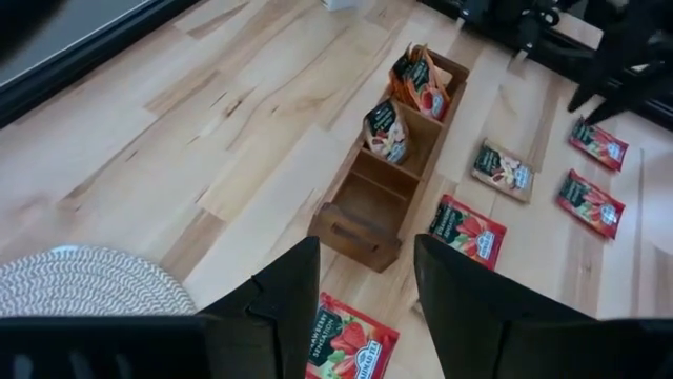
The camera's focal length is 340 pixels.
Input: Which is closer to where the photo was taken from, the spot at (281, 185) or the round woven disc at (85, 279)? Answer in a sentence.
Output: The round woven disc at (85, 279) is the nearer one.
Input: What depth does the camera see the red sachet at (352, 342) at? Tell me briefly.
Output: Maybe 28.0 centimeters.
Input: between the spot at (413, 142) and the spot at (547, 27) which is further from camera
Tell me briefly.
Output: the spot at (547, 27)
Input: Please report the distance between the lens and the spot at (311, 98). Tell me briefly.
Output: 40.4 centimeters, roughly.
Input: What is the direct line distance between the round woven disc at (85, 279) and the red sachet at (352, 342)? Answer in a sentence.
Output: They're about 21.5 centimeters apart.
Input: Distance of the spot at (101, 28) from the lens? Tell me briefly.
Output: 36.7 centimeters.
